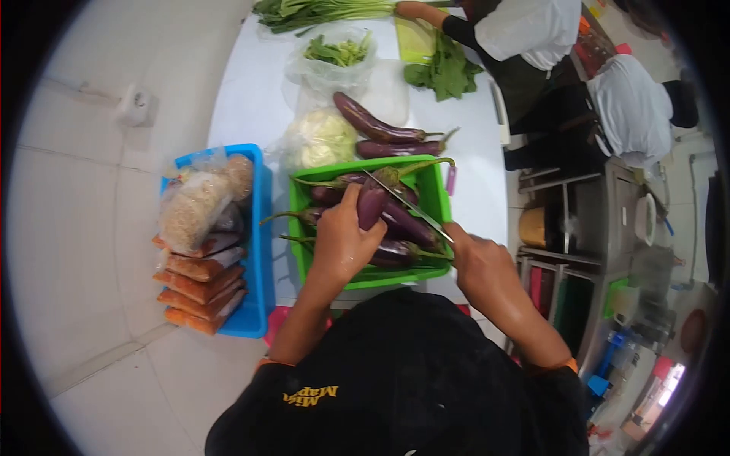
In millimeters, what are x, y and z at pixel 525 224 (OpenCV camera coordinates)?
(1070, -40, 1328)

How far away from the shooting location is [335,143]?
45.4cm

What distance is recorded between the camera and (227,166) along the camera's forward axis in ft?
1.225

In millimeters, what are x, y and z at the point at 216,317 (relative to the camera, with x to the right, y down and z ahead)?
(-311, 182, 387)

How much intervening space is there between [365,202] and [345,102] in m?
0.300

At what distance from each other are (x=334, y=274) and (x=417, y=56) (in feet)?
2.037

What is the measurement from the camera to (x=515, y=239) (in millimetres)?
1409

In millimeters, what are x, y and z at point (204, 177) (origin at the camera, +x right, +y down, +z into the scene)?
(-298, -96, 346)

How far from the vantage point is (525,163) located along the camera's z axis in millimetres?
1402

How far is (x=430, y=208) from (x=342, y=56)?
1.418ft

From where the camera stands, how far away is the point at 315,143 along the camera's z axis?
436 millimetres

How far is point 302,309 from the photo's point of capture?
12.24 inches

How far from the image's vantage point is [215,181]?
347mm

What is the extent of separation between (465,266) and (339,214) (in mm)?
174

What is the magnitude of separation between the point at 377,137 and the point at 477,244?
324 millimetres

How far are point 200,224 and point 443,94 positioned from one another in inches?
24.88

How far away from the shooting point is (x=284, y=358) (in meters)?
0.318

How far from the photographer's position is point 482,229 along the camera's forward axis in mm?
525
